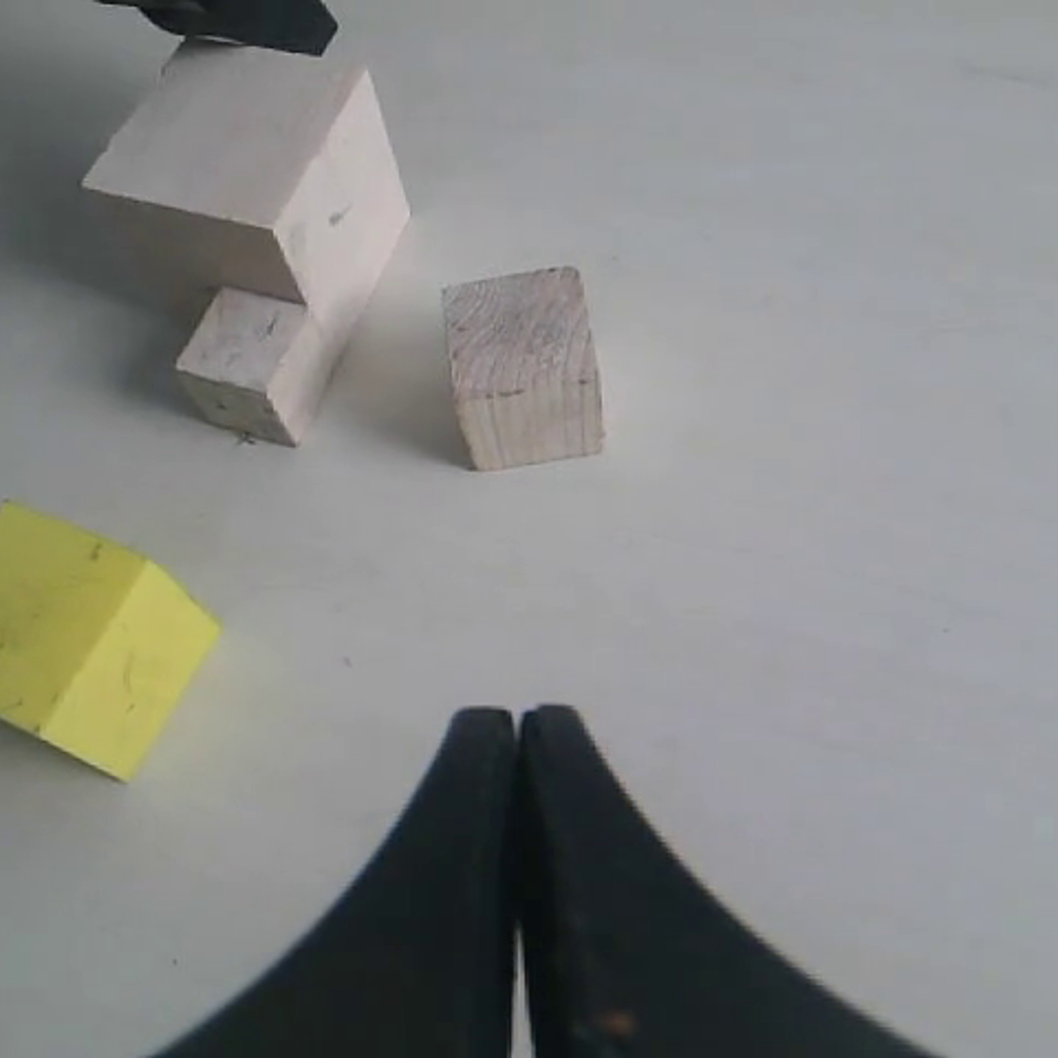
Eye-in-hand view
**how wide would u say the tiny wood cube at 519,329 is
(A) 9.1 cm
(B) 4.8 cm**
(B) 4.8 cm

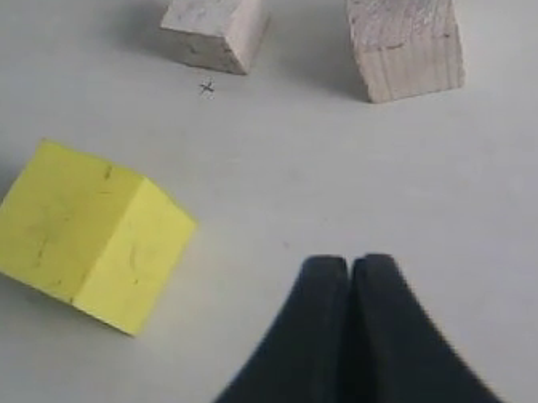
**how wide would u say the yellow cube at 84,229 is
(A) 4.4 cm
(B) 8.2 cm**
(B) 8.2 cm

